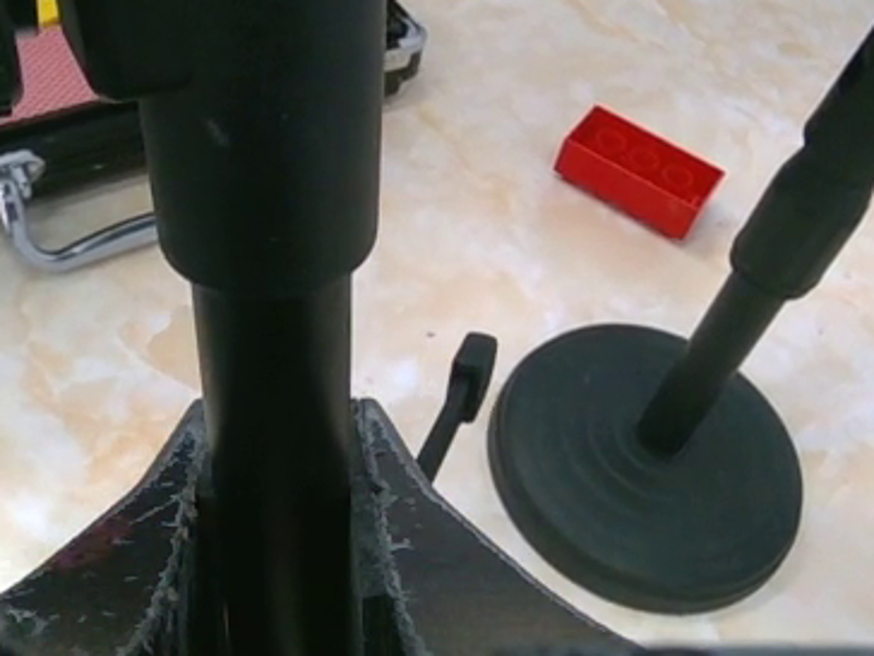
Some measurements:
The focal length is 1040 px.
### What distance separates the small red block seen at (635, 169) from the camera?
17.5 in

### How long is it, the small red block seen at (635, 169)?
2.6 in

